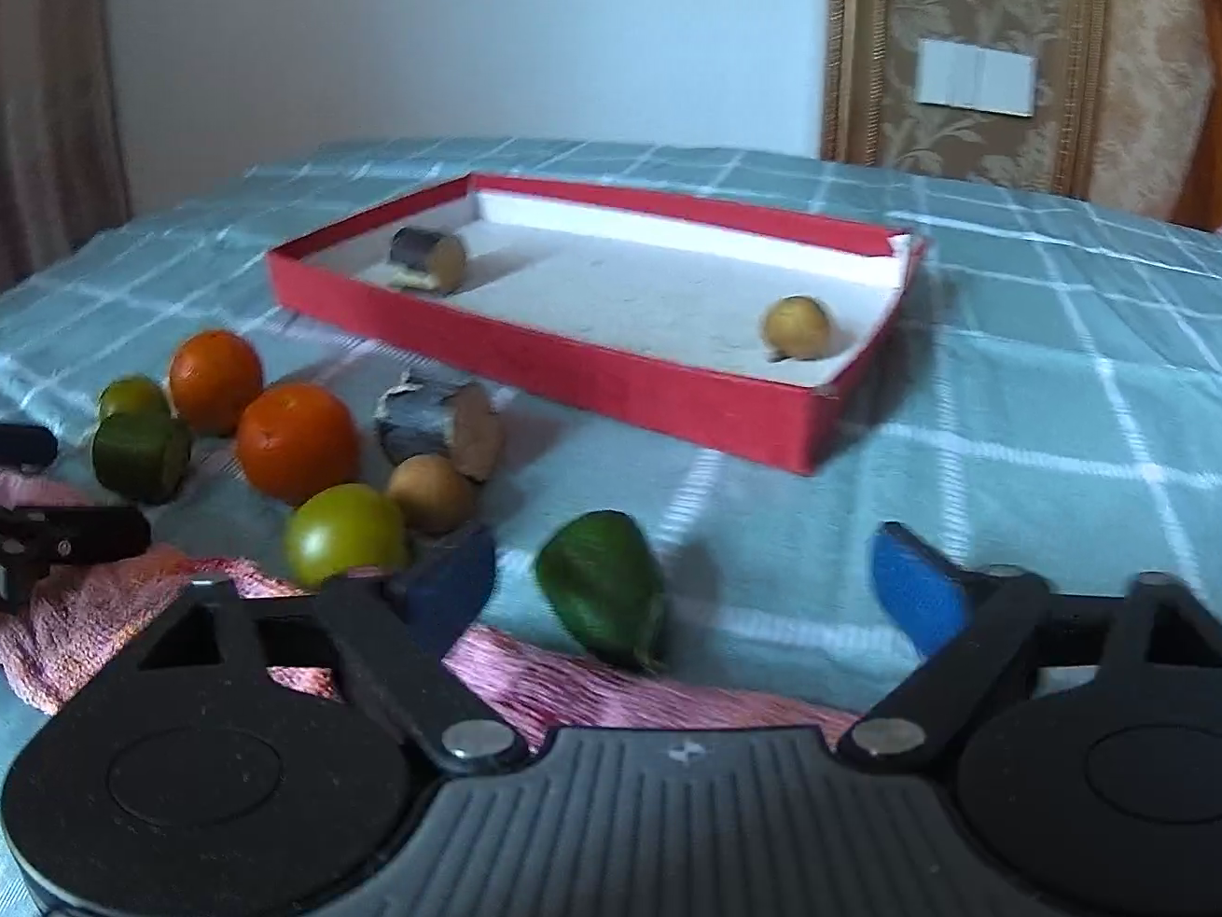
<question>Would a robot be mistaken if it reported that the small tan round fruit at <797, 327> appears left of the round green fruit at <346, 529> in the camera image?</question>
<answer>yes</answer>
<question>If the picture were rotated 90 degrees clockwise, would the small tan round fruit at <797, 327> appear below or above the round green fruit at <346, 529>?</question>
<answer>below</answer>
<question>Cropping away the lower part of the picture bit by bit, which of the small tan round fruit at <797, 327> or the round green fruit at <346, 529> is the last to remain?</question>
<answer>the small tan round fruit</answer>
